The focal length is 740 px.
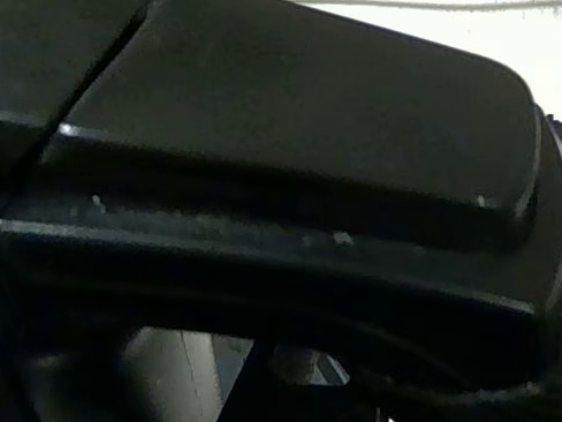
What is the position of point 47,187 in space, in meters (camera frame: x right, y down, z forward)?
(-0.020, -0.002, 0.070)

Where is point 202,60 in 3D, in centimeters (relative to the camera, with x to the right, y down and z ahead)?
(-0.8, -1.5, 7.8)

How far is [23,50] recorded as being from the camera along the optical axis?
7.4 cm

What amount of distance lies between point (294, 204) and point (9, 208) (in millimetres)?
24

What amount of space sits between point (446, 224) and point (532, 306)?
11mm

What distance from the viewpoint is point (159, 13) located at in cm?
8.4

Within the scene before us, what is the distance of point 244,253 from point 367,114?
18mm

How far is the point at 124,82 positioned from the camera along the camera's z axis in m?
0.073

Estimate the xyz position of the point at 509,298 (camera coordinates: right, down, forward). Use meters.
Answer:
(0.021, 0.008, 0.066)

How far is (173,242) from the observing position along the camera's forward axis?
0.222 feet

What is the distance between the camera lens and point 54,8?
0.080 meters

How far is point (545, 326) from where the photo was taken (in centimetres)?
6.6

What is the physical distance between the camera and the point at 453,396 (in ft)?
0.241

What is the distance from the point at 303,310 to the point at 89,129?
0.025 metres

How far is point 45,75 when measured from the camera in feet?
0.237

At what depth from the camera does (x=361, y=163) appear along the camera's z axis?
0.068 metres
